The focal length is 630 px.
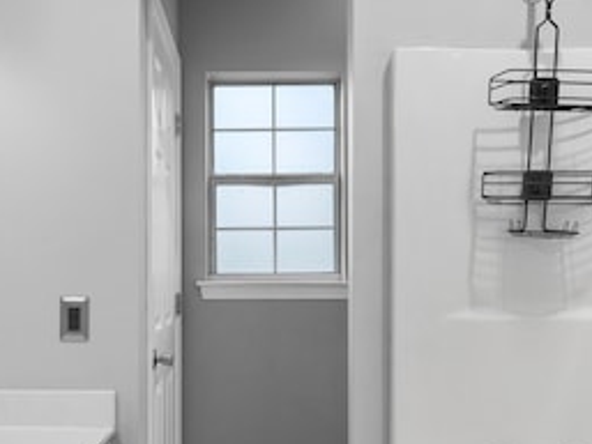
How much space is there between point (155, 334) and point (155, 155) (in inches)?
24.0

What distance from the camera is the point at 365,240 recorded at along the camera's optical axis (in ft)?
6.32

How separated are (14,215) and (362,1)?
4.01ft

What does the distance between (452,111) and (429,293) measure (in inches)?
20.2

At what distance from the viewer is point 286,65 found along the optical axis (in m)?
2.94

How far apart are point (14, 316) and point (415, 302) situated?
119 centimetres

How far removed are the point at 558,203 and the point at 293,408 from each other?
4.99 ft

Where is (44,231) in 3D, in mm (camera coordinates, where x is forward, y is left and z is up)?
(1841, 765, -32)

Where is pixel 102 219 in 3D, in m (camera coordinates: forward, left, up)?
(1.85, 0.59, 0.00)

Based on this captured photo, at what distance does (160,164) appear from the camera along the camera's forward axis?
86.8 inches

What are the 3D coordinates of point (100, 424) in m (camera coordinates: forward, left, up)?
(1.79, 0.59, -0.61)

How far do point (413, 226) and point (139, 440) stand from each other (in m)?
1.03

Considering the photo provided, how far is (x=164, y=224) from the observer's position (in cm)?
230

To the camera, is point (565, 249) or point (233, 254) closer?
point (565, 249)

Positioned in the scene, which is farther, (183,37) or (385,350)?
(183,37)

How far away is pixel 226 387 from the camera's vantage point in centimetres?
280

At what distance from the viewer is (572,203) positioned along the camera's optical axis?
1.84 m

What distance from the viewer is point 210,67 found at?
292cm

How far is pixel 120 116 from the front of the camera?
1.87 meters

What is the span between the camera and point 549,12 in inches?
73.4

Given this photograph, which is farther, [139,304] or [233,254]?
[233,254]
